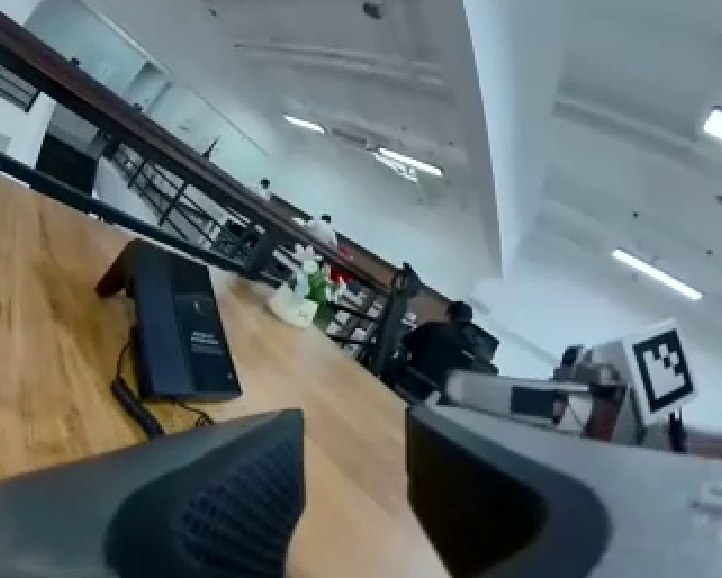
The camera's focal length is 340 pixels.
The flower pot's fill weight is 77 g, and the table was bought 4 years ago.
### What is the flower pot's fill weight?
77 g

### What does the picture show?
A tilted wrist-camera view of two dark gripper fingers over a wooden table with a black phone-like device and a small potted flower, with people and a railing in the background.

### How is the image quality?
Bright but somewhat blurry

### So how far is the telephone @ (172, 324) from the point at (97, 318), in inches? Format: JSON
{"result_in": 4.1}

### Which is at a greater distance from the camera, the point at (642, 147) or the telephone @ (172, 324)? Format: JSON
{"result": "point at (642, 147)"}

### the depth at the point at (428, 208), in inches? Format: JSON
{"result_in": 211.2}

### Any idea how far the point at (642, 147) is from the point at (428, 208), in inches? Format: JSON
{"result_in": 128.8}

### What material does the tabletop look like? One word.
Wood

